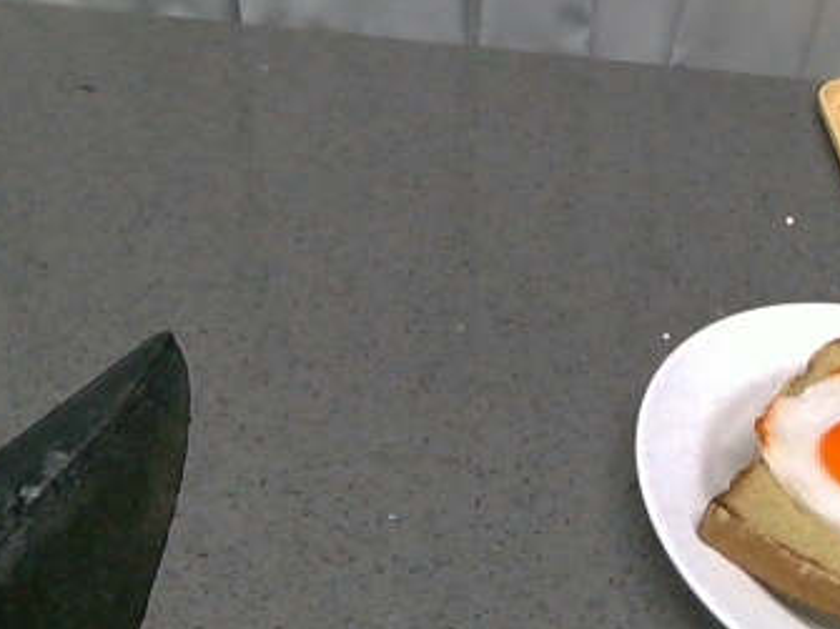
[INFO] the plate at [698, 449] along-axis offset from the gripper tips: 222 millimetres
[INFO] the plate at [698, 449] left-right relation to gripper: right
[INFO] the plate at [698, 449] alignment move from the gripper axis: right: 68 millimetres, down: 231 millimetres
